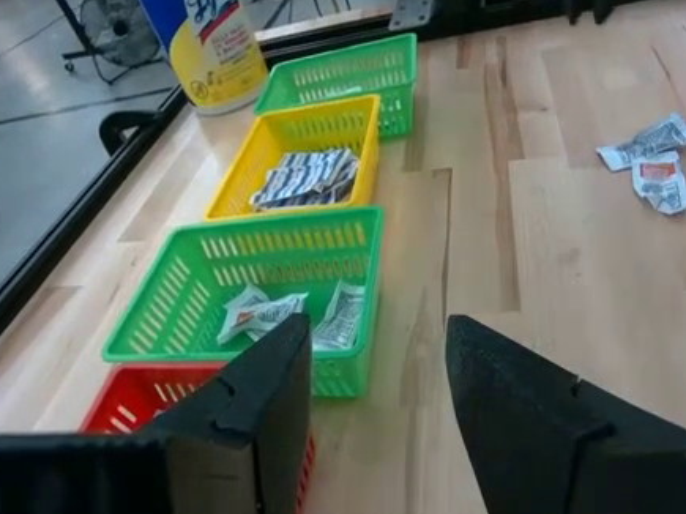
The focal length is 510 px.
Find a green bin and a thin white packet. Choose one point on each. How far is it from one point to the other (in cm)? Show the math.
Green bin: pixel (292, 251), depth ≈ 35.0 cm
Thin white packet: pixel (656, 178), depth ≈ 34.9 cm
Difference in the image plane ≈ 25.5 cm
Depth difference = 35.0 - 34.9 = 0.1 cm
Distance = sqrt(difference in the image plane^2 + depth difference^2) = sqrt(25.5^2 + 0.1^2) = 25.5 cm
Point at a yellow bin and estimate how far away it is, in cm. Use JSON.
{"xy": [335, 123], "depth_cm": 45.5}
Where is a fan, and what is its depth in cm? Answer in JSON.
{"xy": [114, 19], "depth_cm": 353.7}
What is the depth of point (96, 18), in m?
3.61
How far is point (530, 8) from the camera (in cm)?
60.3
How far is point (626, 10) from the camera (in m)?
0.57
